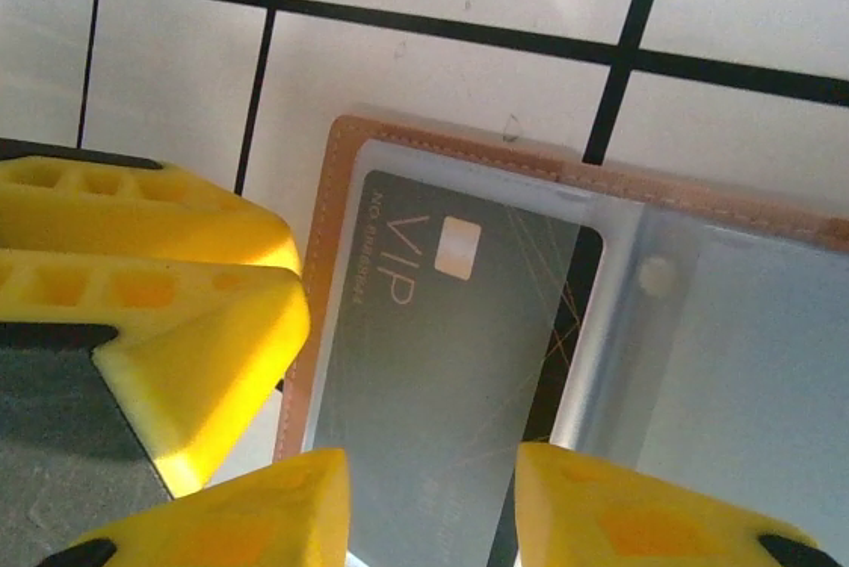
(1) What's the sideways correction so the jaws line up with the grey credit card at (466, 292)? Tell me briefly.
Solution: Maybe 8 millimeters right.
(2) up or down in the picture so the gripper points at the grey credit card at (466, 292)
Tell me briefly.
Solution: Up in the wrist-cam view.
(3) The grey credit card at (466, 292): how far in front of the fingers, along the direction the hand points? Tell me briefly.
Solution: 36 millimeters along the approach axis.
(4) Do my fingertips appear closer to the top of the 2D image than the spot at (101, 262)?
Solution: No.
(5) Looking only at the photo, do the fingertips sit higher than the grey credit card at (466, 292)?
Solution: No.
